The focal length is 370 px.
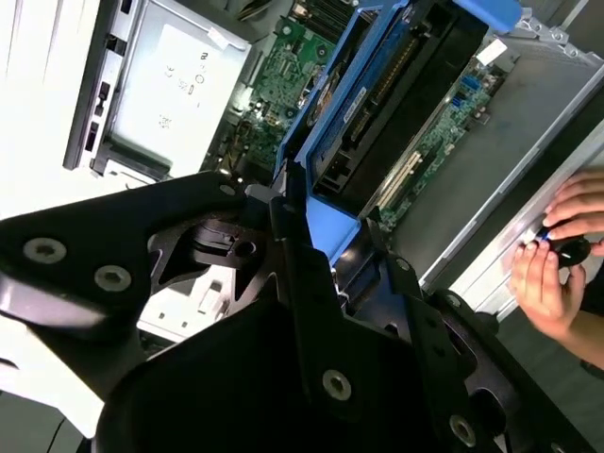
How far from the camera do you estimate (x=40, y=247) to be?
0.215 ft

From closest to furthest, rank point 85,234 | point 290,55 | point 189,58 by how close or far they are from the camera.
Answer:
point 85,234
point 189,58
point 290,55

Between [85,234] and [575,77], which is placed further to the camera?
[575,77]

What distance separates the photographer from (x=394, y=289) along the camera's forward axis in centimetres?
11.0

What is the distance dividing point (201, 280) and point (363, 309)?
48.2 cm

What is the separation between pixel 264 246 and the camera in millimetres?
110

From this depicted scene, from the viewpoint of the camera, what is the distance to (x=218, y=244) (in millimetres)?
105

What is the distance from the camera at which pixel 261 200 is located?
120 mm

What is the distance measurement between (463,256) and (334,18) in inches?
10.69

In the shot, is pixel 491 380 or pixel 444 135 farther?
pixel 444 135

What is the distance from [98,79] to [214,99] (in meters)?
0.085

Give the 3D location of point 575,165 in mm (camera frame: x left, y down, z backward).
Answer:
(-358, -77, -482)

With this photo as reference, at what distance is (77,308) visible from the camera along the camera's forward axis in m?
0.061

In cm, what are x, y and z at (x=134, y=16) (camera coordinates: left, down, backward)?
(11.5, -14.4, -25.6)

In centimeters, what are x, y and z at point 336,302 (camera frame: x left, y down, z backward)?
(-0.8, 1.7, -8.4)

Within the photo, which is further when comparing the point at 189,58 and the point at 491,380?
the point at 189,58

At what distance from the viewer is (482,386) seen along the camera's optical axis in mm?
99

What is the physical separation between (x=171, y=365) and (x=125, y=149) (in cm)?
29.2

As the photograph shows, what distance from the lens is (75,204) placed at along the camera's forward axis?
3.06 inches

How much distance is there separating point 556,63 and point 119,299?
0.414 metres

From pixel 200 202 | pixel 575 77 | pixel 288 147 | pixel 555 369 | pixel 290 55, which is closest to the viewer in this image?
pixel 200 202

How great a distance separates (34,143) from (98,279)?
20.52 inches

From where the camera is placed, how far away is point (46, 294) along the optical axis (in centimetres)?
6.0
